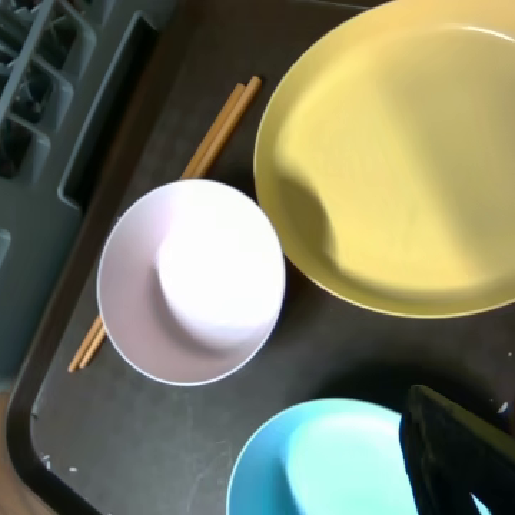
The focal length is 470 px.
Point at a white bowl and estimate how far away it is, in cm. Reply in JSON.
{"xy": [190, 272], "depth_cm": 31.8}
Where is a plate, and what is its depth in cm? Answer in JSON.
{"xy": [445, 156], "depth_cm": 26.3}
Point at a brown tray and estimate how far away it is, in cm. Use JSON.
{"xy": [138, 441], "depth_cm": 31.6}
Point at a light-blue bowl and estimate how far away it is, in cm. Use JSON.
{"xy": [318, 467], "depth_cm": 26.3}
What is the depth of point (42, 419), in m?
0.35
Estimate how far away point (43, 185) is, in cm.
32.7
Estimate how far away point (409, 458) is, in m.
0.09
